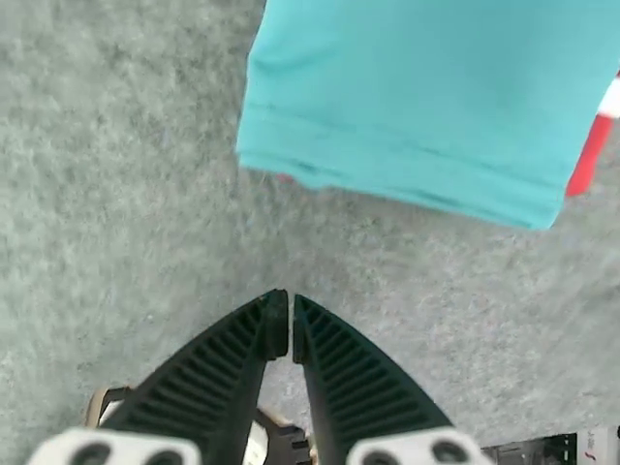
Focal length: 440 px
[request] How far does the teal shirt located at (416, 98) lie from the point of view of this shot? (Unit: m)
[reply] 0.173 m, roughly.
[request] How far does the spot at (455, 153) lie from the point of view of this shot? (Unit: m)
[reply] 0.179 m, roughly.
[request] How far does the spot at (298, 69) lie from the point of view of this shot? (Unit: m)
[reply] 0.172 m, roughly.
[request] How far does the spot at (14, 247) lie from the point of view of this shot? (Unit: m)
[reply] 0.233 m, roughly.
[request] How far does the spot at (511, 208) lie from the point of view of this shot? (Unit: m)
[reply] 0.179 m, roughly.
